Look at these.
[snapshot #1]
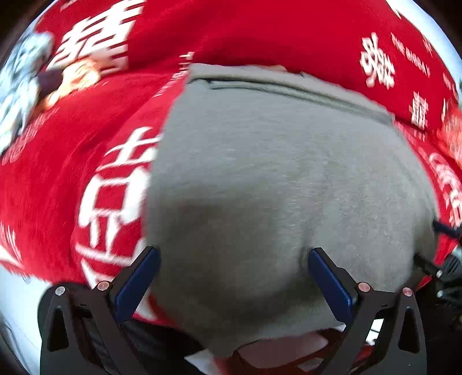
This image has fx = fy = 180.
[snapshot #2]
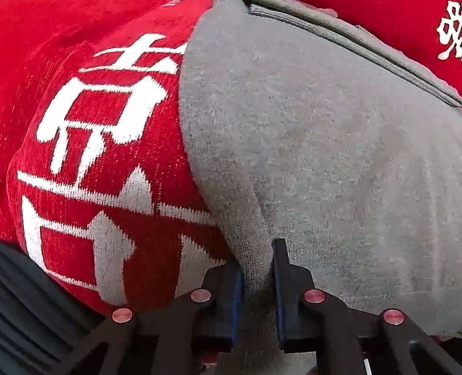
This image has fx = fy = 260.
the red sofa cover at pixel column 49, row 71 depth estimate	141 millimetres
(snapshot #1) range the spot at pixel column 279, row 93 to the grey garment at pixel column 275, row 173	157 millimetres
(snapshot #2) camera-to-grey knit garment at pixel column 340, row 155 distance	140 millimetres
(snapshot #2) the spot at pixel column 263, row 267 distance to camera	98 millimetres
